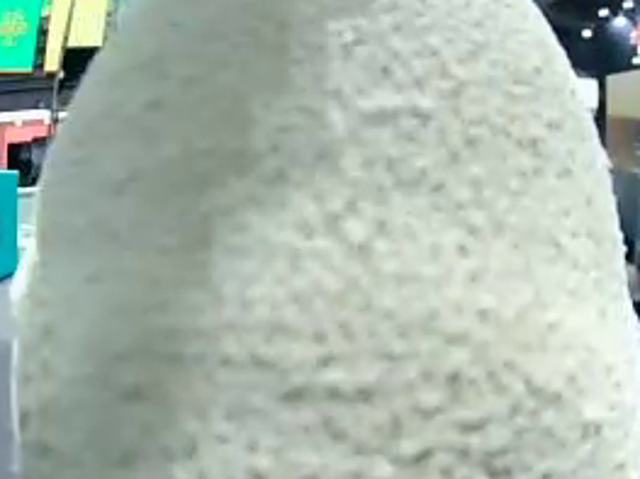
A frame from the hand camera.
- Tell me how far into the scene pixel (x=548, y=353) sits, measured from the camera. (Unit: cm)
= 4.3
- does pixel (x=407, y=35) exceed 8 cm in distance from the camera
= no
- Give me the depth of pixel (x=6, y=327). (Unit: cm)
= 36.4
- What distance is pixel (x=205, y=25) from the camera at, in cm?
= 5.1
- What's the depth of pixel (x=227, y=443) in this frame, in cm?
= 3.8
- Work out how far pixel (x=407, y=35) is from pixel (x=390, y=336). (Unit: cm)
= 3.2
